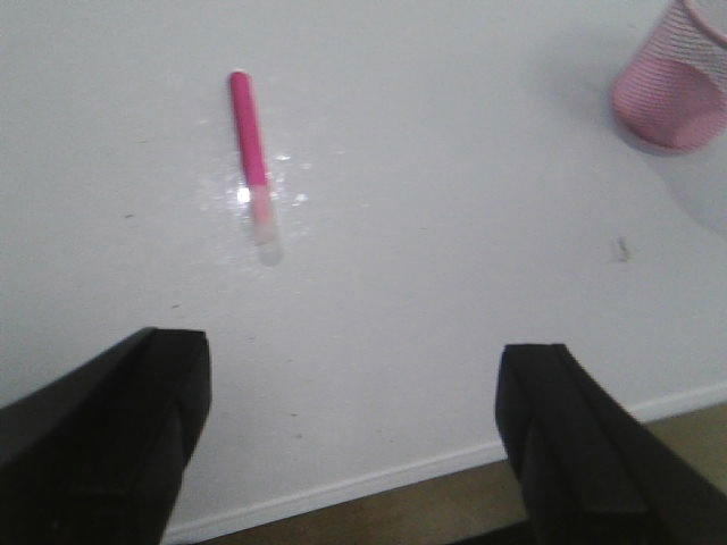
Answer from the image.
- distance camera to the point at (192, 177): 364 mm
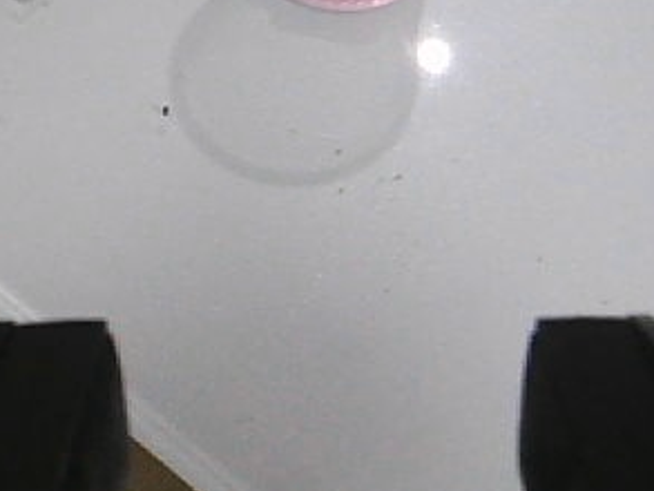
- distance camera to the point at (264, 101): 401 mm
